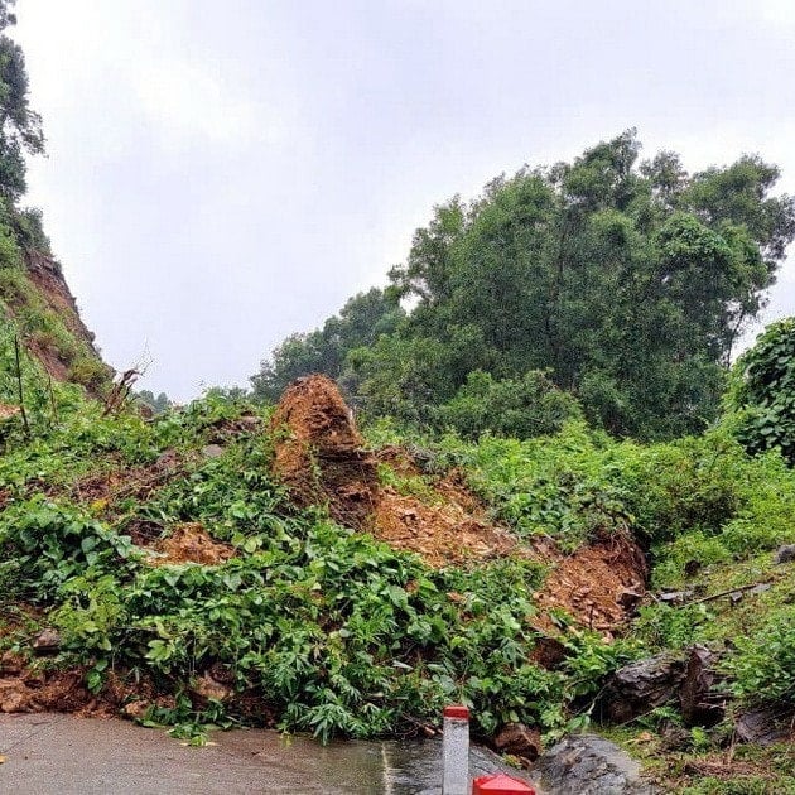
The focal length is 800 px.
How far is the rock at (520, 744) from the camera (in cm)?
471.9
